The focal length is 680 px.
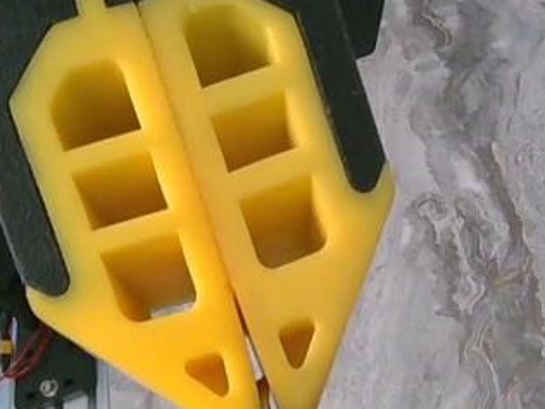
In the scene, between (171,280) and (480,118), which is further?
(480,118)

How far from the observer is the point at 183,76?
3.49 inches

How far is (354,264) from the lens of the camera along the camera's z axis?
0.295ft

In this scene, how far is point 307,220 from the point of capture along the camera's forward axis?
98mm

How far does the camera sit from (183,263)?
0.313 feet

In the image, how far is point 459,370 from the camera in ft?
1.394

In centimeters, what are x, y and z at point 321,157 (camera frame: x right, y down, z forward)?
(0.7, -0.6, 9.0)

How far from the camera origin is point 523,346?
0.419 metres

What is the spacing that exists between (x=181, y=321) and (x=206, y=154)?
22mm

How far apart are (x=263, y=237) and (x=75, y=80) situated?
0.033m

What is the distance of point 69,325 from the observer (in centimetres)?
8.6

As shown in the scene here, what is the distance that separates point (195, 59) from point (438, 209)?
427 mm

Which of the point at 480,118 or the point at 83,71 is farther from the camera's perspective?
the point at 480,118

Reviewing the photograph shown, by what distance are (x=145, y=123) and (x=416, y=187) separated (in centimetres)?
44.7

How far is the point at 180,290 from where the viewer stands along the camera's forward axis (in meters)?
0.103

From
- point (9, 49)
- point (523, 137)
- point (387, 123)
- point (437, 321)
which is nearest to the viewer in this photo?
point (9, 49)

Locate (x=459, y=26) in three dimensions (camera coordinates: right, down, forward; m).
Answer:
(0.163, -0.155, 0.595)

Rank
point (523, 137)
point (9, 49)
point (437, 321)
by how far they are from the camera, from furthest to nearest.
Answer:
point (523, 137)
point (437, 321)
point (9, 49)

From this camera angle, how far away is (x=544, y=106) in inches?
20.34

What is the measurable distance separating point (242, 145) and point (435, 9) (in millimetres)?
571

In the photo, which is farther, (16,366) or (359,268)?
(16,366)

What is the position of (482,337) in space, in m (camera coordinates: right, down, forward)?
(0.135, 0.086, 0.432)

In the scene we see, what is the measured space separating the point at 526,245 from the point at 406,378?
0.123m
